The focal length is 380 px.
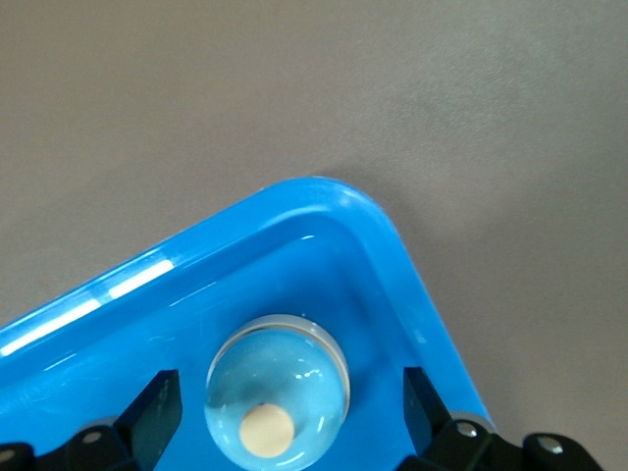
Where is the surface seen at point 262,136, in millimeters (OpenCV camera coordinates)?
(-25, -46, 175)

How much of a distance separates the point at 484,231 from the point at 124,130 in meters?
0.17

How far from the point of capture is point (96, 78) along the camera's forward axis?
17.6 centimetres

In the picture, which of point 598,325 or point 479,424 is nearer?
point 479,424

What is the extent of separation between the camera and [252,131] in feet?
0.57

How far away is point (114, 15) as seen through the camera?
17.4 cm

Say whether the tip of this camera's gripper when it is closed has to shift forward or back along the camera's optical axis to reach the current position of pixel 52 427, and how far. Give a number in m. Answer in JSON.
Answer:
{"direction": "forward", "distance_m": 0.020}

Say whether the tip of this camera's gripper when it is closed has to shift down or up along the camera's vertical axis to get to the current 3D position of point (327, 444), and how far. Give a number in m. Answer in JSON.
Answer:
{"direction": "down", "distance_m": 0.024}

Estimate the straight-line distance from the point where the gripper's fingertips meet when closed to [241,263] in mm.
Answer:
53

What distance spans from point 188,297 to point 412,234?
10.8 cm

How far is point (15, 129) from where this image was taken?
0.585 ft

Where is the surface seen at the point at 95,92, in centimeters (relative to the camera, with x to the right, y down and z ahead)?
(-10.3, -6.8, 17.6)

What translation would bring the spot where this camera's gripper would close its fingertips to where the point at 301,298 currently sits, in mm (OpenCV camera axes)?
(4, -31, 12)

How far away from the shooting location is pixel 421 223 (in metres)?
0.17

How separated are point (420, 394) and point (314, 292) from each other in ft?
0.22

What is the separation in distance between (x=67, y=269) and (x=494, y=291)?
0.666ft

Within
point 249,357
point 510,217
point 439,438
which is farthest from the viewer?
point 510,217

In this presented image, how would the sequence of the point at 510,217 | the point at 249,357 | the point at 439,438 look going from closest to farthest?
the point at 439,438
the point at 249,357
the point at 510,217

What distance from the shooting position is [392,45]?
0.17 m

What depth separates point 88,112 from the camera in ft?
0.58

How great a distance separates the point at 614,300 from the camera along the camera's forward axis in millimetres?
173

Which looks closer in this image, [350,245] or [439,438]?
[439,438]

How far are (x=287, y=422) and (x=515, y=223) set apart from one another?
0.429ft

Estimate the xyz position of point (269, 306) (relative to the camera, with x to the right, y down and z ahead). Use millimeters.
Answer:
(-22, 32, 177)

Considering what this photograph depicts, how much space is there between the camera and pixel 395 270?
144 mm
